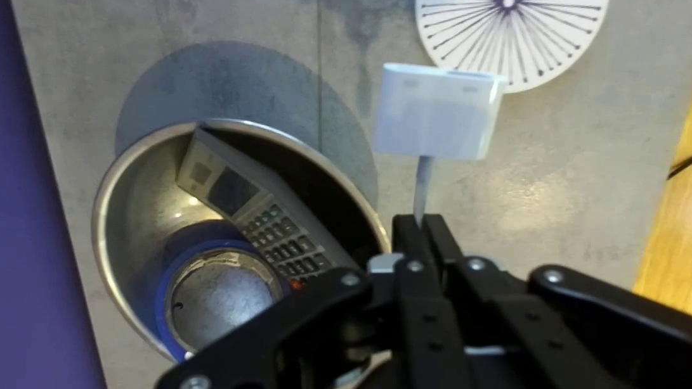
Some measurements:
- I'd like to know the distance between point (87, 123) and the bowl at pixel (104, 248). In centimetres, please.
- Roughly 11.3 cm
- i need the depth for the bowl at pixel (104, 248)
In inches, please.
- Roughly 11.7 in
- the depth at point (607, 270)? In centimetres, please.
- Roughly 32.3 cm
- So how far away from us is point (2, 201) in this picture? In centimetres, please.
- Roughly 35.0 cm
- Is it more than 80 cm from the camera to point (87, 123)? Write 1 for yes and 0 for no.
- 0
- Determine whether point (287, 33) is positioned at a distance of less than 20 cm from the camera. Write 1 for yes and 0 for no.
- 0
